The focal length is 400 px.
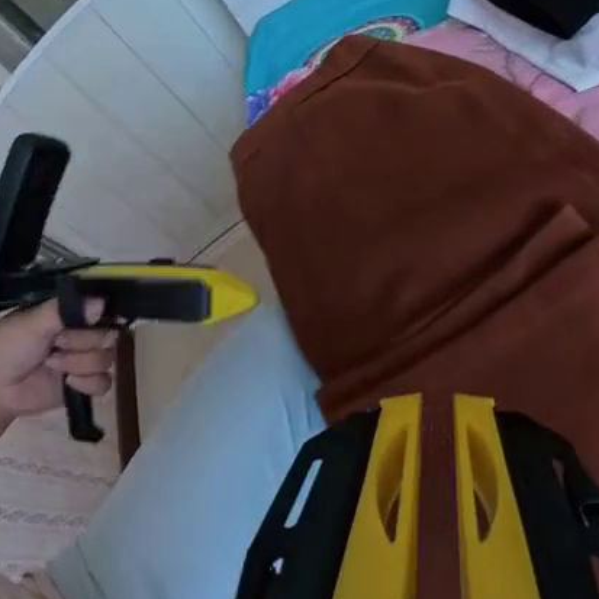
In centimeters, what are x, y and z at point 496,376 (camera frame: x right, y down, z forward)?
(10.2, 3.8, 19.0)

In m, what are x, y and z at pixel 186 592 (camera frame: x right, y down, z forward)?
(-0.094, 0.189, 0.234)

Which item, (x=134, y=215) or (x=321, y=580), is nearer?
(x=321, y=580)

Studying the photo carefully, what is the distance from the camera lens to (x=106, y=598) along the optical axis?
0.233 m

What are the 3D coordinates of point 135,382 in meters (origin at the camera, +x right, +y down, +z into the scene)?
(-0.607, 0.265, 1.447)

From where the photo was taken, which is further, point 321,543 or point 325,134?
point 325,134

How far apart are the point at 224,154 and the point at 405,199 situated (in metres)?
1.069

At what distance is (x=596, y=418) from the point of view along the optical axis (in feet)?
0.493

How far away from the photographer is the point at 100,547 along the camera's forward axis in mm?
274

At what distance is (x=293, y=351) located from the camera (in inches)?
13.66

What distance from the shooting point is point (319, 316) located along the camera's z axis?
29.7 centimetres

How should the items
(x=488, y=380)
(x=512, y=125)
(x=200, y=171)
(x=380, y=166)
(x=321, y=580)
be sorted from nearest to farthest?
(x=321, y=580), (x=488, y=380), (x=512, y=125), (x=380, y=166), (x=200, y=171)

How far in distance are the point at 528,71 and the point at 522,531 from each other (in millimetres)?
408

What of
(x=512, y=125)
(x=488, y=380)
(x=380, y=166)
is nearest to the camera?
(x=488, y=380)

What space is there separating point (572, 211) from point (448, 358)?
0.368 feet

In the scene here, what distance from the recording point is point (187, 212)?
4.339 ft

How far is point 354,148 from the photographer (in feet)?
0.990

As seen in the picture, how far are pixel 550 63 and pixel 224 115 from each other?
956 mm

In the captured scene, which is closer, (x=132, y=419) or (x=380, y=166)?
(x=380, y=166)

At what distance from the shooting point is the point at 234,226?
1401mm

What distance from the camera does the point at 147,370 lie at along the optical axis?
4.722ft

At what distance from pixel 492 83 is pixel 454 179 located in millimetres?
87

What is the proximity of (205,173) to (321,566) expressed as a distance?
1282mm
